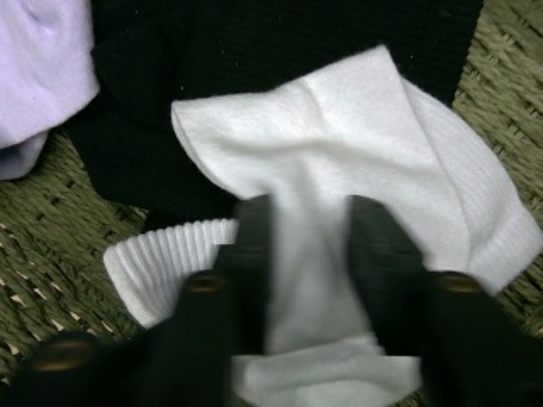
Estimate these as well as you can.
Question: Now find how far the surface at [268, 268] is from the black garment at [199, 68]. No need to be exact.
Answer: Approximately 10cm.

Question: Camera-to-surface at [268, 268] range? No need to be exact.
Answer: That's 8cm.

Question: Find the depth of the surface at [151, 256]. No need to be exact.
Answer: Maybe 11cm.

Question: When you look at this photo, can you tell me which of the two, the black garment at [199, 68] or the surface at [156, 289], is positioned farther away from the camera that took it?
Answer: The black garment at [199, 68] is further away.

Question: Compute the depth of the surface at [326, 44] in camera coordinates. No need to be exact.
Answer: I'd estimate 15cm.

